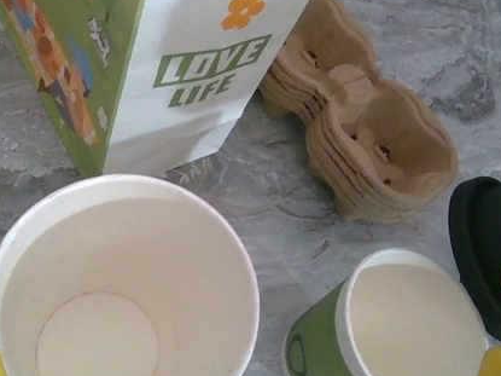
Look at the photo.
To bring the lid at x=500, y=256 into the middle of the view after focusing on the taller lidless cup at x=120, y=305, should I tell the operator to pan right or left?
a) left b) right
b
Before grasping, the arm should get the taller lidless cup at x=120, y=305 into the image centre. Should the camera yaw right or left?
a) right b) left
b
